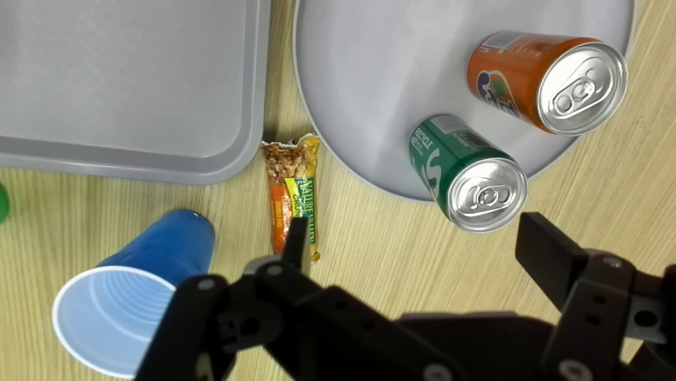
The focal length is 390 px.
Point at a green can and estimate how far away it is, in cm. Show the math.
Position in the image: (464, 169)
Edge pixels: (439, 207), (488, 142)
Size in the image = sqrt((488 - 439)^2 + (207 - 142)^2) = 81 px
True size: about 5.4 cm
Depth = focal length * true size / size in the image = 390 * 5.4 / 81 = 26.0 cm
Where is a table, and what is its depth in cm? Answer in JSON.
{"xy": [370, 253], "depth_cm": 38.8}
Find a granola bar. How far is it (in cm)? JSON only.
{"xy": [291, 186], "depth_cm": 32.2}
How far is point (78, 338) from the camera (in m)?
0.26
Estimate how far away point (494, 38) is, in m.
0.29
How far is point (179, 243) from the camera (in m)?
0.30
